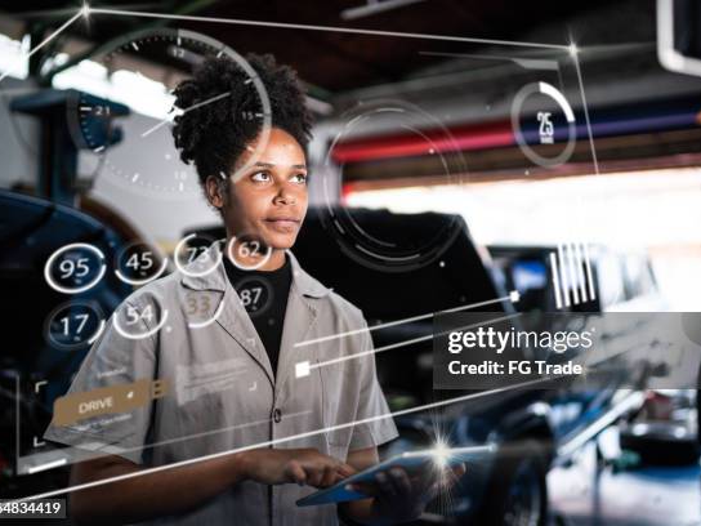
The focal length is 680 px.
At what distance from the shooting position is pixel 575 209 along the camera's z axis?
4.81ft

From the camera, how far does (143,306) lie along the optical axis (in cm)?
142

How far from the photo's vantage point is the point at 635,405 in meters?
1.60

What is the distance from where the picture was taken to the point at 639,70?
4.75 feet

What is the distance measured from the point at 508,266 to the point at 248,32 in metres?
0.77

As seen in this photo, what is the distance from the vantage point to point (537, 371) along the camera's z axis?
1.46m

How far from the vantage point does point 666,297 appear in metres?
1.46

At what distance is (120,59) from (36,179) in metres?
0.32

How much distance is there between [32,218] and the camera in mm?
1496

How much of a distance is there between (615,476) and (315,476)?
76 centimetres

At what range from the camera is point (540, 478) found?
1633 millimetres

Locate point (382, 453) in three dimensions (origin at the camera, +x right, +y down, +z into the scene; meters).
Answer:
(0.07, 0.40, 1.43)

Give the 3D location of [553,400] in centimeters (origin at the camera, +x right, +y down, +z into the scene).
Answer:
(46, 31, 152)

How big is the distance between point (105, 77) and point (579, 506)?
4.79 ft

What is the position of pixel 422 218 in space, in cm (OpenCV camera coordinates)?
(16, -10, 148)

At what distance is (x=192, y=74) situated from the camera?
147 centimetres

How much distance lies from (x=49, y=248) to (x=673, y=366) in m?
1.40

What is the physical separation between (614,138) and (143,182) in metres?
1.03
